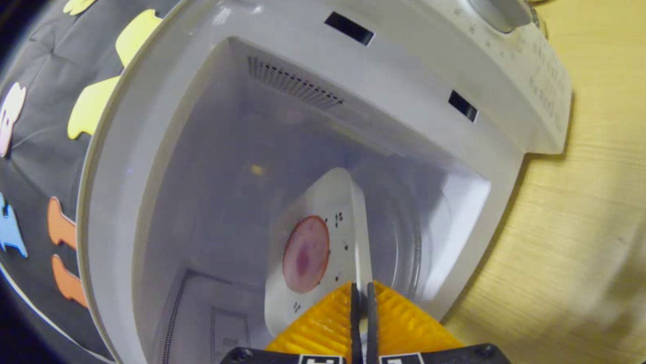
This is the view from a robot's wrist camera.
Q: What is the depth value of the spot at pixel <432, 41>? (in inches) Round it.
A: The range from the camera to the spot at pixel <432, 41> is 4 in.
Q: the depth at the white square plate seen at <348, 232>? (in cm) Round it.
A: From the lens, the white square plate seen at <348, 232> is about 16 cm away.
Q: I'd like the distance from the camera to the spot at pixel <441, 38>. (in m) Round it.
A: The spot at pixel <441, 38> has a depth from the camera of 0.09 m.
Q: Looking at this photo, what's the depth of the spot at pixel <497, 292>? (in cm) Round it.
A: Relative to the camera, the spot at pixel <497, 292> sits at a depth of 14 cm.
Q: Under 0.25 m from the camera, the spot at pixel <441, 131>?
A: Yes.
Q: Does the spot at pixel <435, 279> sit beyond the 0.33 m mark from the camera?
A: No.
